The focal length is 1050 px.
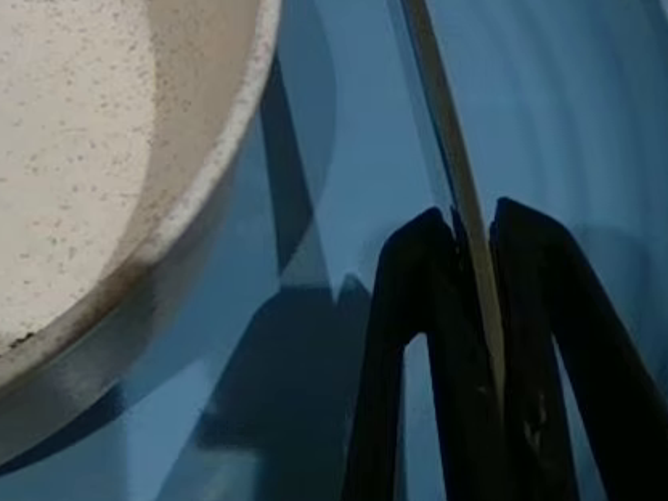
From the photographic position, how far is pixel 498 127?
17.8 centimetres

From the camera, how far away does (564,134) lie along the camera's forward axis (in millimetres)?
176

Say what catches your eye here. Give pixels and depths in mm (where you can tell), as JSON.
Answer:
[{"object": "blue plate", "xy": [537, 105], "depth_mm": 178}, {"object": "spoon", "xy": [410, 7]}]

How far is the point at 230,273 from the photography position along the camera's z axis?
16.8 cm

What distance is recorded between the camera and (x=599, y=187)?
172 mm

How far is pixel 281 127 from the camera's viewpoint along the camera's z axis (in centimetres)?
17.9

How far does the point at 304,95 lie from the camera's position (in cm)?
18.1

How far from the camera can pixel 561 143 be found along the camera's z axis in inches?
6.91

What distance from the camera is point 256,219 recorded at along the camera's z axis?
17.2 centimetres
